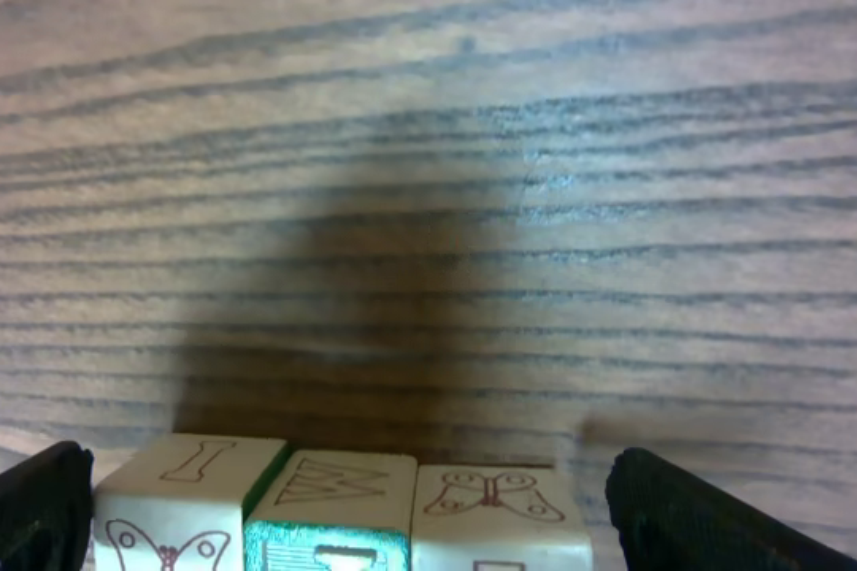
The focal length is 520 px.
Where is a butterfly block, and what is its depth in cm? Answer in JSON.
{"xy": [494, 514], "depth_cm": 8.8}
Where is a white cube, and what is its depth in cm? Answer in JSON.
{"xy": [329, 522], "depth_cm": 8.6}
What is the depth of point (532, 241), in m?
0.109
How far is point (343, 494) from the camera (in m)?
0.096
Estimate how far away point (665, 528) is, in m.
0.081
